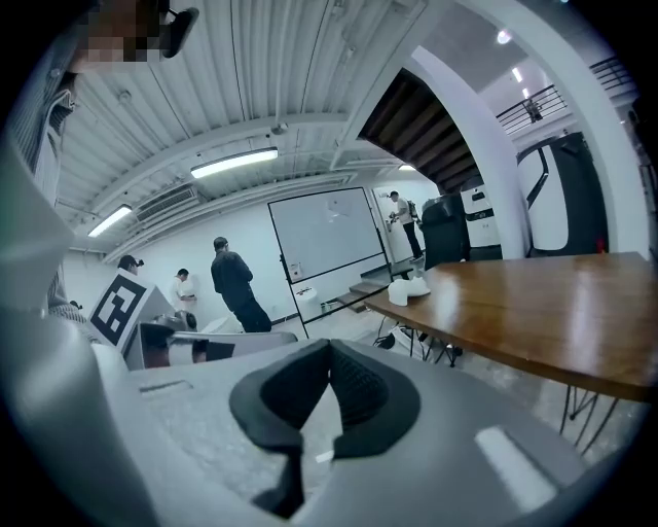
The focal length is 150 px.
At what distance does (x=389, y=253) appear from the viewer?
367.9cm

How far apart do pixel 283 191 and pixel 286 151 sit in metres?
0.897

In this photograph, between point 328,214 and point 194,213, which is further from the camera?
point 194,213

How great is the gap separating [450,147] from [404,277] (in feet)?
8.026

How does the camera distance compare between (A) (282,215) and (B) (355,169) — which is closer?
(A) (282,215)

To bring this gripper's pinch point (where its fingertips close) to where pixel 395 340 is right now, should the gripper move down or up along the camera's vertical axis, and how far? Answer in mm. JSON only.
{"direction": "down", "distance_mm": 513}

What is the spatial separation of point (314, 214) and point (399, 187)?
11.528 ft

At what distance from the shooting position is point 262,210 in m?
2.916

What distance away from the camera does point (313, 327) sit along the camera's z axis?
229.4 cm

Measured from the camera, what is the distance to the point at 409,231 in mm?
3213

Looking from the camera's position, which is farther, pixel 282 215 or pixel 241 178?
pixel 241 178

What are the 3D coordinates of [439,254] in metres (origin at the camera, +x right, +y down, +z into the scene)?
(0.928, -0.066, 1.158)

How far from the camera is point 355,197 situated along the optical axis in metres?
1.836

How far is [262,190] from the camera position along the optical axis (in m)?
2.552

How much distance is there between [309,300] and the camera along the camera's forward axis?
8.054 ft

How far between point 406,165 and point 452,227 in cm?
342.7

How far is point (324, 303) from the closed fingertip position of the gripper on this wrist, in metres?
2.944

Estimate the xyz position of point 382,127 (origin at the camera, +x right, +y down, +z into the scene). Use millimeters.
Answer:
(848, -2165, 1950)

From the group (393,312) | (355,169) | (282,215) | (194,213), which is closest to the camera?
(393,312)

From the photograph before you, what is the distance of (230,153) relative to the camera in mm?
1819

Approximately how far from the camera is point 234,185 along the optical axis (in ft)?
8.474

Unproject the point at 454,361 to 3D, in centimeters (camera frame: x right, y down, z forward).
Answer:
(89.1, 70.8, 81.7)

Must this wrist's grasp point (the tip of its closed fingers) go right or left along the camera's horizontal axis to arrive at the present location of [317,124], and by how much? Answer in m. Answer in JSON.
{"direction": "left", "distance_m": 0.163}

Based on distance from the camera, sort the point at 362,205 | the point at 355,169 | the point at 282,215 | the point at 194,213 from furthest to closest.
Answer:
the point at 355,169
the point at 194,213
the point at 362,205
the point at 282,215

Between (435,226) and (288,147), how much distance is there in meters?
2.434

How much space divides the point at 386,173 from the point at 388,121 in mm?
1945

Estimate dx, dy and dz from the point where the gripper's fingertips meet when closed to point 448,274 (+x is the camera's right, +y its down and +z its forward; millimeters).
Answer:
(576, 3, 532)
